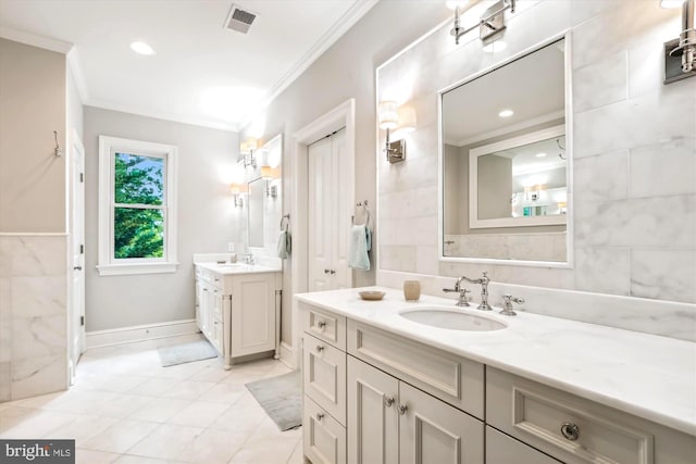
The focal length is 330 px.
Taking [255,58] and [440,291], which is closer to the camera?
[440,291]

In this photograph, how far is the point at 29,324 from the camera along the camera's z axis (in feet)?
8.47

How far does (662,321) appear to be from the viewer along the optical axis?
994 millimetres

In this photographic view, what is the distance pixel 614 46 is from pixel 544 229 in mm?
654

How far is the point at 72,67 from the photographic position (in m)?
2.96

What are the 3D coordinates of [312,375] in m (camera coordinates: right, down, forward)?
(-0.18, 0.73, 1.70)

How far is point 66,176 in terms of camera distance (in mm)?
2738

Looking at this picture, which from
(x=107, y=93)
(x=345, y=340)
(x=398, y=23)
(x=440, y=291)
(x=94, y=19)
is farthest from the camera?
(x=107, y=93)

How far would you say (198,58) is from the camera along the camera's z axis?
2912 millimetres

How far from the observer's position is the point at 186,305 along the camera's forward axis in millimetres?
4266

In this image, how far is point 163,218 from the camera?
4.23 metres

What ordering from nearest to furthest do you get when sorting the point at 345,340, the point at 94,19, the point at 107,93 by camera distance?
the point at 345,340
the point at 94,19
the point at 107,93

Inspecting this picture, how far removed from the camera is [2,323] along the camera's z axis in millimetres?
2502

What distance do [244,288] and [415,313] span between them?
2.11 m

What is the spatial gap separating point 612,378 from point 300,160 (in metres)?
2.80

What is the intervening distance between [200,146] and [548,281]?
4.33 m

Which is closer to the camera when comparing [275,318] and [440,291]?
[440,291]

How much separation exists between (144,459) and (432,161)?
2.26 metres

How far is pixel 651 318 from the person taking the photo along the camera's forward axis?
101 centimetres

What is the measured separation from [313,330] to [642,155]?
1462 mm

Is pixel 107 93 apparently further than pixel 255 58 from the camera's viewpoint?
Yes

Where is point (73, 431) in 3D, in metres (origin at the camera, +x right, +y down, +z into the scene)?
(-1.72, 1.25, 2.09)

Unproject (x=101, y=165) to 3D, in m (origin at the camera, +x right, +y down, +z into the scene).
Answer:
(-2.79, -0.75, 3.77)
